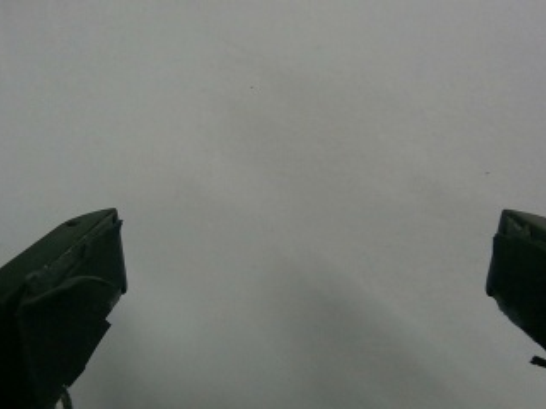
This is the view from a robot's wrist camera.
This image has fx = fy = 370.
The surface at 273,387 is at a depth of 0.130 m.
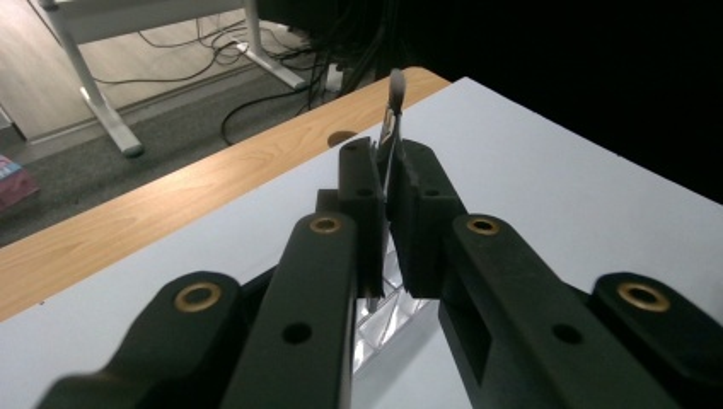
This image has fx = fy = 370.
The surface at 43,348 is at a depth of 0.267 m.
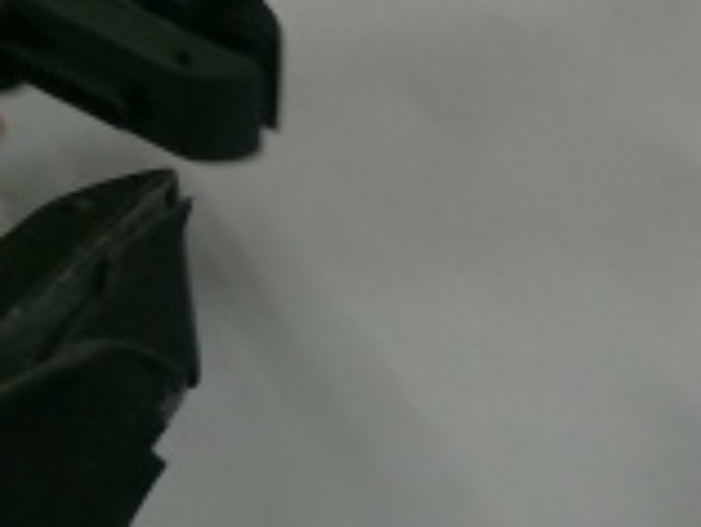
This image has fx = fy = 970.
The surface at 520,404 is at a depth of 0.218 m.
